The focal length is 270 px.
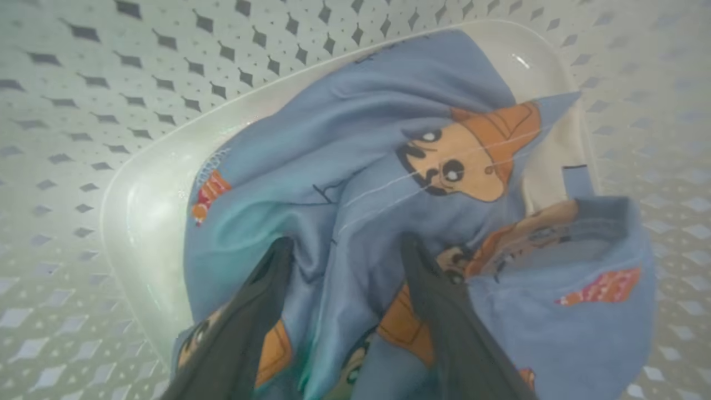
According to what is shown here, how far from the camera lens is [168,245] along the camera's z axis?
12.6 cm

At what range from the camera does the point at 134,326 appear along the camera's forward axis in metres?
0.115

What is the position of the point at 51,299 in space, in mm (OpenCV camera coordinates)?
(-105, 37, 90)

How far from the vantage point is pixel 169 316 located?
0.126 meters

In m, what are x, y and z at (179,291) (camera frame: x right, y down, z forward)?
(-0.081, 0.045, 0.127)

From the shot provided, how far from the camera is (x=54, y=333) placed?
0.091 metres

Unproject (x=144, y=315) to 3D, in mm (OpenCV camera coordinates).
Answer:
(-92, 53, 119)

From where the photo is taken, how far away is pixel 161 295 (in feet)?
0.409

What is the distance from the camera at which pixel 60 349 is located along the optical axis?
9.2 centimetres

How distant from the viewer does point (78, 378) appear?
9.5cm

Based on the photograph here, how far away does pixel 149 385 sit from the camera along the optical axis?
0.378ft

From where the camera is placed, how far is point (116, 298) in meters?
0.111
